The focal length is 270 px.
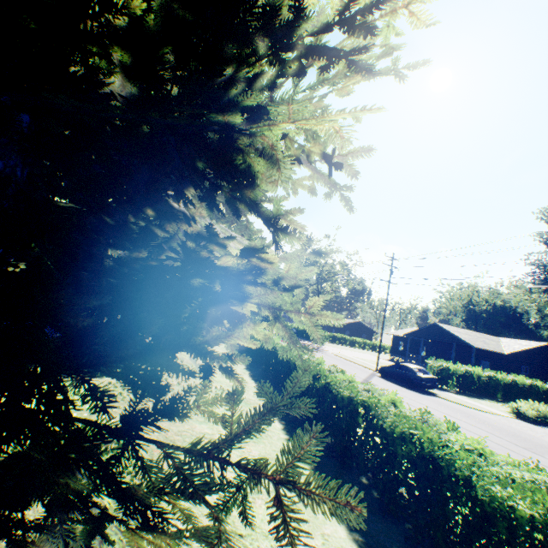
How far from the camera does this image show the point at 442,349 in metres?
40.0

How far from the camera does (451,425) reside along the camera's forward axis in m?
5.19

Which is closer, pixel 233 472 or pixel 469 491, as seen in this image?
pixel 469 491

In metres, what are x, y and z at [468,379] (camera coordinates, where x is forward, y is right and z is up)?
(24.83, 17.65, -9.58)

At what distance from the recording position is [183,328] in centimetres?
418

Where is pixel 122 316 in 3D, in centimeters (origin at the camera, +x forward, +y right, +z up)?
(488, -271, -76)

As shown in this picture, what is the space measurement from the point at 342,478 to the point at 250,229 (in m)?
5.79

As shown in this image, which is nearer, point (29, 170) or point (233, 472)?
point (233, 472)

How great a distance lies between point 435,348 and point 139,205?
4727 centimetres

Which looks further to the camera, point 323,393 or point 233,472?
point 323,393

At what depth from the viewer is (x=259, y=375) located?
47.2 feet

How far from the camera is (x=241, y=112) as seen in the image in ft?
9.30

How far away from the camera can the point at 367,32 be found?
8.59 feet

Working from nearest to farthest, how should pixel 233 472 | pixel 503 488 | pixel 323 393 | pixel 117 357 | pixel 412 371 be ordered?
pixel 117 357 → pixel 503 488 → pixel 233 472 → pixel 323 393 → pixel 412 371

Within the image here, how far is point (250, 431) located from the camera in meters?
1.69

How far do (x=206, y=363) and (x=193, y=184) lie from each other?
2.54 meters

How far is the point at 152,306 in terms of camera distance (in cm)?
429

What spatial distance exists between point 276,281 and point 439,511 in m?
4.19

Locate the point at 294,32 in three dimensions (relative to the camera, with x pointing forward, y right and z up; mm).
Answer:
(2861, 219, 2526)

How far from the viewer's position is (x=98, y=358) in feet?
6.36

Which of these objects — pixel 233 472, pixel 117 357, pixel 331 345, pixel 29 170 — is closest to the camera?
pixel 117 357

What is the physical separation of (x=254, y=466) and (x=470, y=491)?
429 centimetres

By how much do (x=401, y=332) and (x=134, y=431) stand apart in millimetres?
54129
